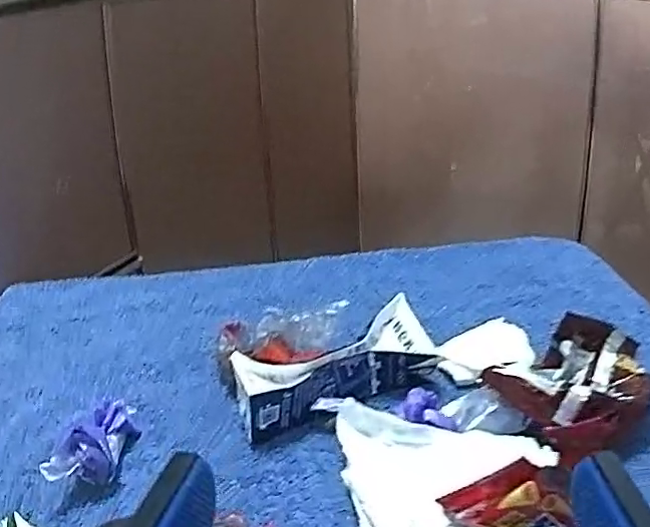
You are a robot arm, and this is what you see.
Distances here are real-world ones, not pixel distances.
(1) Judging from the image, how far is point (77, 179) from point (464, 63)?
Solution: ~70.0 centimeters
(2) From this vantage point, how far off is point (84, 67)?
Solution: ~59.5 centimeters
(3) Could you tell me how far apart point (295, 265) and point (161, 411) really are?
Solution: ~21.5 centimeters
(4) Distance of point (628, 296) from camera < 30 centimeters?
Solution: No
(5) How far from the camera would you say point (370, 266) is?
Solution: ~54.9 centimeters
